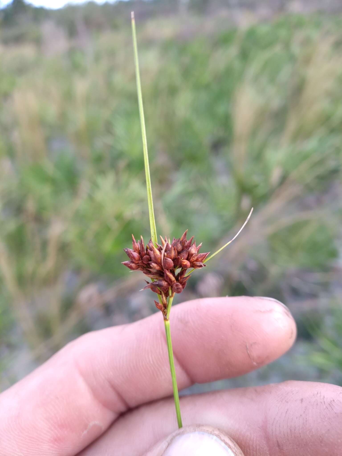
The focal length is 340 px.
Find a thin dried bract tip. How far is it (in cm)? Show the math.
Position in the image: (226, 244)
Edge pixels: (185, 276), (252, 211)
Span in pixels = √((252 − 185)² + (276 − 211)²) = 93 px
Real span ≈ 2.1 cm
Depth = focal length × real span / span in pixels = 340 × 2.1 / 93 = 7.7 cm
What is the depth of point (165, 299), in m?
0.085
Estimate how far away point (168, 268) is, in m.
0.080
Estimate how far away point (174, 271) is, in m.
0.083
